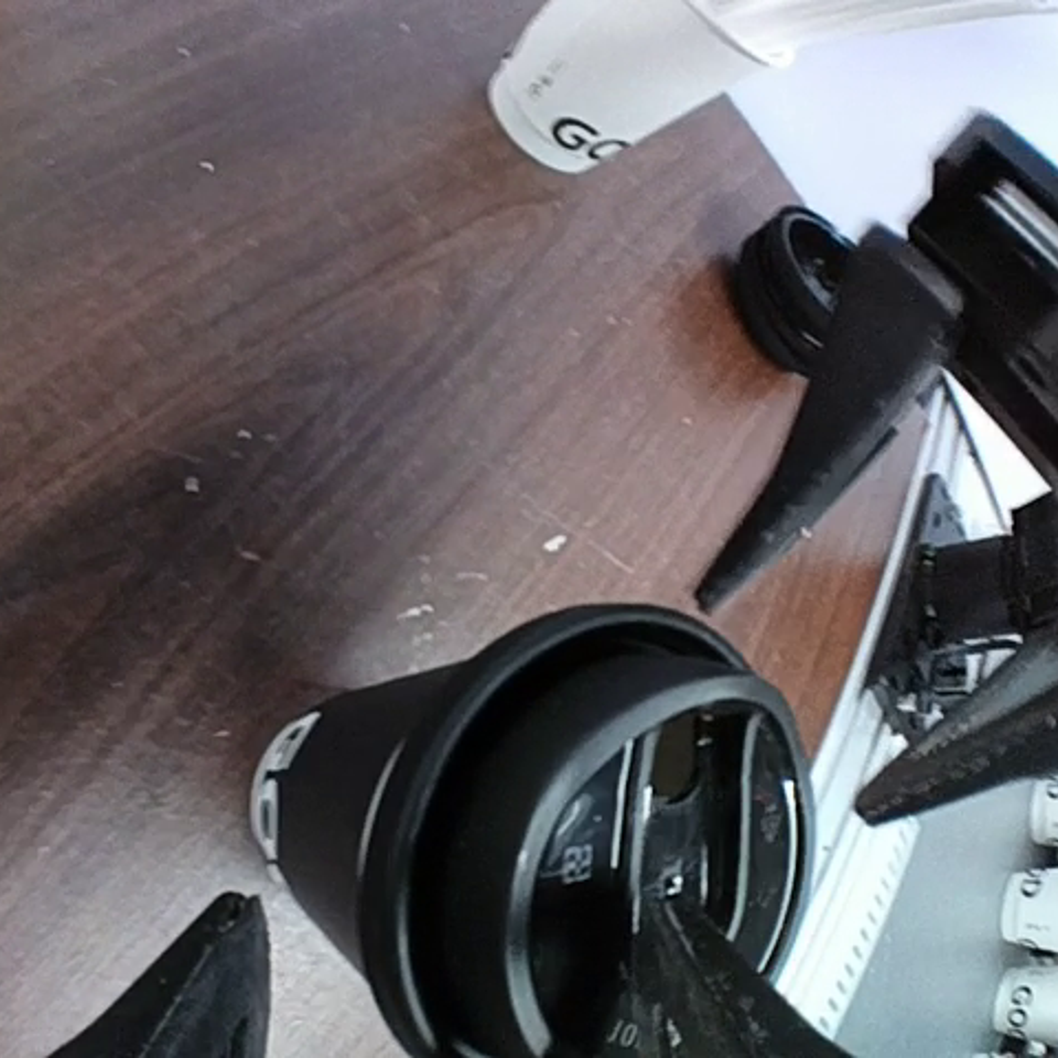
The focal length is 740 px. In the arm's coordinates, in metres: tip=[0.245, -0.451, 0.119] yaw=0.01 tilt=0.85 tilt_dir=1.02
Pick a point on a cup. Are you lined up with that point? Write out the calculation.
Cup: pixel (598, 76)
Spot straight below the gripper: (453, 935)
Gap right in the image: about 0.090 m
Gap up in the image: about 0.264 m
Image right, in the arm's axes = (cos(yaw), sin(yaw)) = (cos(0.01), sin(0.01)) = (1.000, 0.010)
Image up, in the arm's axes = (-sin(yaw), cos(yaw)) = (-0.010, 1.000)
Move = gap right * image right + gap up * image up = 0.090 * (1.000, 0.010) + 0.264 * (-0.010, 1.000) = (0.087, 0.265) m
Goal = tip + move = (0.245, -0.451) + (0.087, 0.265) = (0.332, -0.186) m
Length of the move = sqrt(0.087^2 + 0.265^2) = 0.279 m
Lined up (within 0.02 m)? 0.279 >= 0.02, so no
